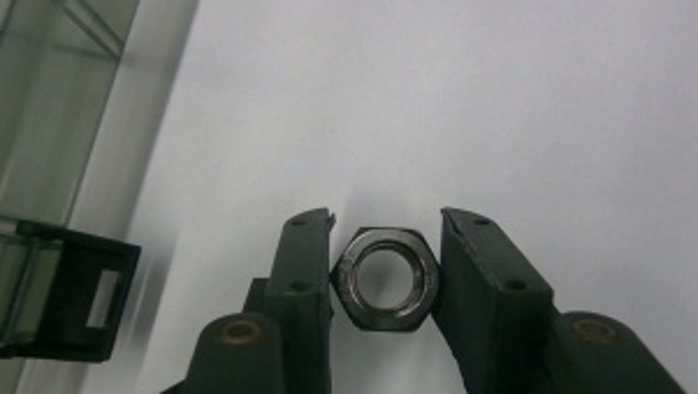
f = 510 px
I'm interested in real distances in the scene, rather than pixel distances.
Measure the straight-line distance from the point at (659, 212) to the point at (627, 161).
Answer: around 1.5 centimetres
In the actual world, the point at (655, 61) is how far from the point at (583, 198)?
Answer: around 4.1 centimetres
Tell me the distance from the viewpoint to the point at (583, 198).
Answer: around 12.5 centimetres
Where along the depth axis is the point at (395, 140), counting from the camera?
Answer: around 12.7 centimetres
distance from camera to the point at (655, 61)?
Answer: around 13.0 centimetres
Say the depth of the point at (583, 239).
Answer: around 12.3 centimetres
